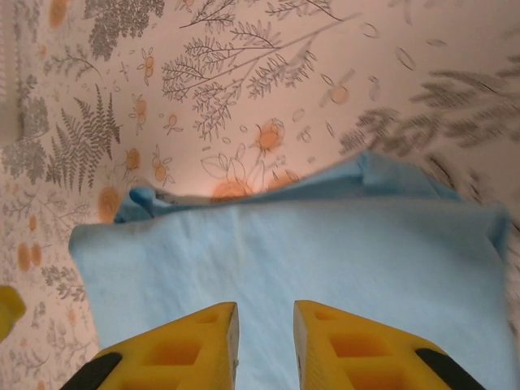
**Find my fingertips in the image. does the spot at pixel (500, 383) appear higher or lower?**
lower

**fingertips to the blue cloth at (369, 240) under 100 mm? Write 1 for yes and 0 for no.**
1

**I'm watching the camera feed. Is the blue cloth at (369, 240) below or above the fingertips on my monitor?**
above

